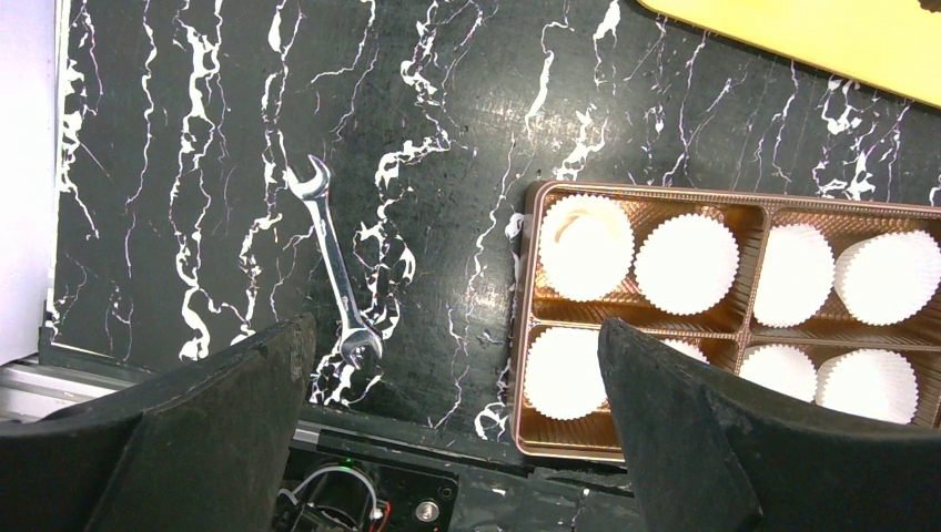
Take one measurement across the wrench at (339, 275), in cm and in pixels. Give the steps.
Real span ≈ 14.3 cm
Edges: (309, 181), (363, 351)
Apparent span = sqrt((363 - 309)^2 + (351 - 181)^2) = 178 px
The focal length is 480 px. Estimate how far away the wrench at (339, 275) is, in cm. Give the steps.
Distance from the camera = focal length * real span / apparent span = 480 * 14.3 / 178 = 38.6 cm
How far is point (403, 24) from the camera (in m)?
0.35
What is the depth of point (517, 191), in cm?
37.0
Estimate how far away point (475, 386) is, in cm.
40.4
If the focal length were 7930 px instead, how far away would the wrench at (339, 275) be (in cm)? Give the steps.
Distance from the camera = focal length * real span / apparent span = 7930 * 14.3 / 178 = 637.1 cm
